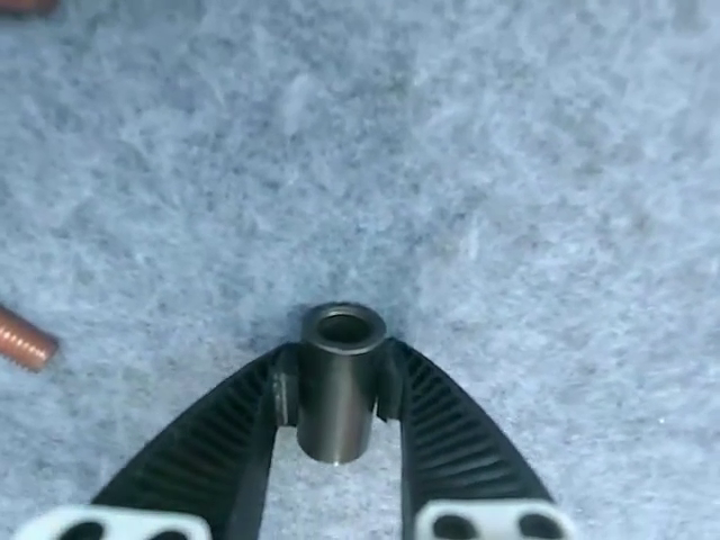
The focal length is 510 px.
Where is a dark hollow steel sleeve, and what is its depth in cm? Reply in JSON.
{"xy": [335, 417], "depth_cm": 11.3}
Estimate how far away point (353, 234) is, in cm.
10.8
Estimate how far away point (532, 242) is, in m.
0.106
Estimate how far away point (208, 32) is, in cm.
9.0
